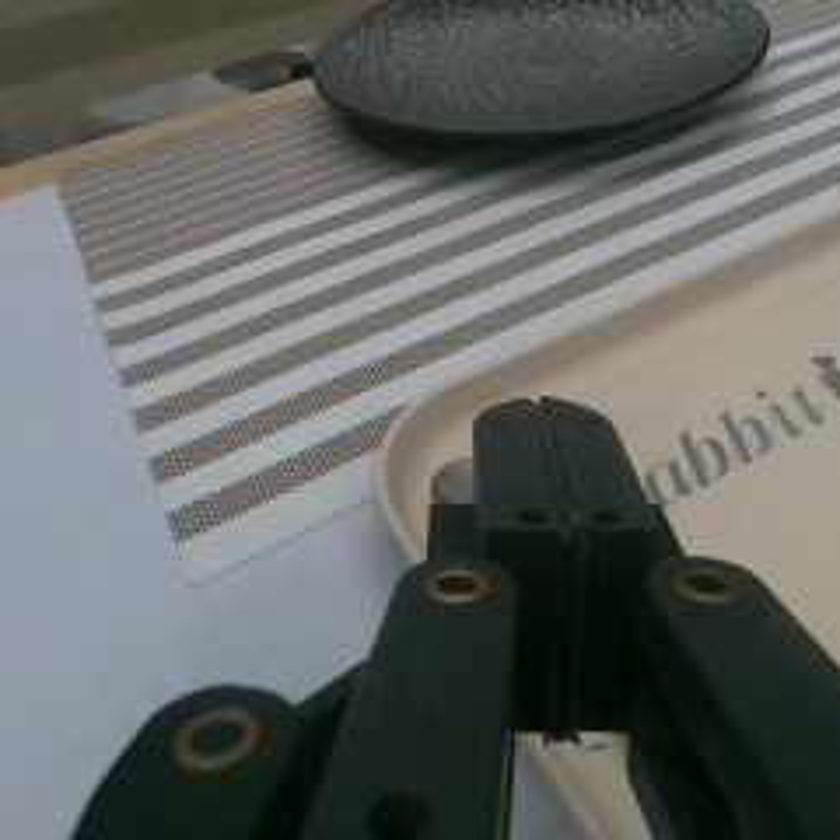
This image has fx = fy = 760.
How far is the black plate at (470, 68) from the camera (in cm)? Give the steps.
Physical size ≈ 18.9 cm
Edge pixels: (316, 68), (750, 68)
Size in pixels = 750 − 316 = 434 px
Distance from the camera = focal length × physical size / size in pixels = 760 × 18.9 / 434 = 33.1 cm
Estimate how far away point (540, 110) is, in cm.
32.5
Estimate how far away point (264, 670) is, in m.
0.160
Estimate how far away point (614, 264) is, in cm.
25.2
